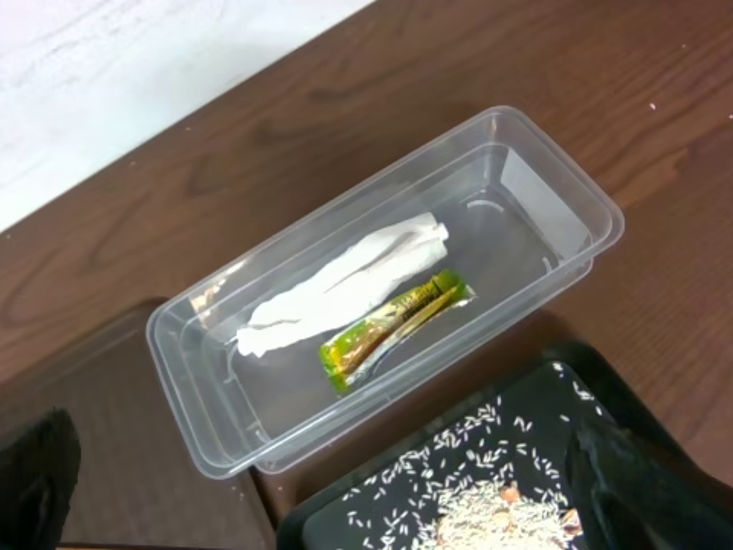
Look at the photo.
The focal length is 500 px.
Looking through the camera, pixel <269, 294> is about 41.7 centimeters away.
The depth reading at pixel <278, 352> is 42.7 centimeters.
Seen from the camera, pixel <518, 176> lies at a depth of 41.0 centimeters.
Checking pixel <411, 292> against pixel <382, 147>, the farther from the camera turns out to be pixel <382, 147>.
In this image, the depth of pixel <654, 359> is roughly 40.0 centimeters.
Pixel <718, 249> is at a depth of 42.4 centimeters.
